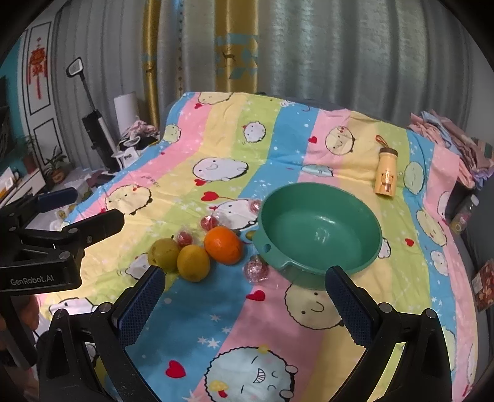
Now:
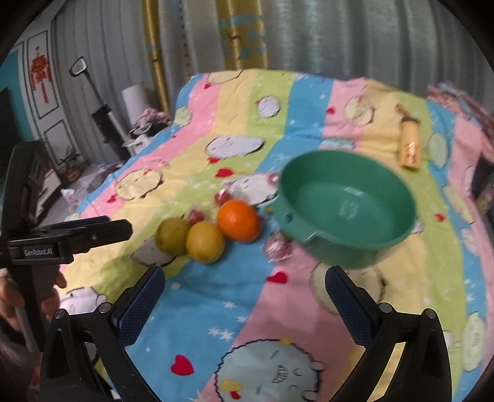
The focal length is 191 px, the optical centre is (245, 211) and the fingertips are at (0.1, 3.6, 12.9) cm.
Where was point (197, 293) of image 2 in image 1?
[186, 308]
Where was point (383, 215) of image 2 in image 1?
[352, 242]
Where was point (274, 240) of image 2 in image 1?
[254, 264]
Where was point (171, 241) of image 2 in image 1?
[163, 260]
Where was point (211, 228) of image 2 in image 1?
[199, 250]
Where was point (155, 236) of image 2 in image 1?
[148, 254]
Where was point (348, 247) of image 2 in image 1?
[316, 273]
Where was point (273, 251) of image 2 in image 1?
[253, 273]
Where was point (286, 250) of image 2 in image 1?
[264, 272]
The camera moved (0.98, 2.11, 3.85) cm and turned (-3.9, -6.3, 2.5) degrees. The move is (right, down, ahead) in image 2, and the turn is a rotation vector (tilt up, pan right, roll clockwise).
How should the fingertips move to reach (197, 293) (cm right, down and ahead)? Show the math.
Same point in image 1: (186, 308)
Lens distortion: too large to triangulate
Estimated depth ≈ 22.2 cm
Right of the camera ≈ -6.1 cm
Down from the camera ≈ 10.5 cm
Offset = (right, down, depth) - fingertips = (-6.1, 10.5, 22.2) - (0.1, 3.6, 12.9) = (-6.2, 6.9, 9.3) cm
Between the fingers? no
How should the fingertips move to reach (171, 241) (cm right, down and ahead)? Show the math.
Same point in image 1: (163, 260)
Lens distortion: too large to triangulate
Estimated depth ≈ 24.7 cm
Right of the camera ≈ -10.2 cm
Down from the camera ≈ 4.2 cm
Offset = (right, down, depth) - fingertips = (-10.2, 4.2, 24.7) - (0.1, 3.6, 12.9) = (-10.3, 0.6, 11.8) cm
Between the fingers? no
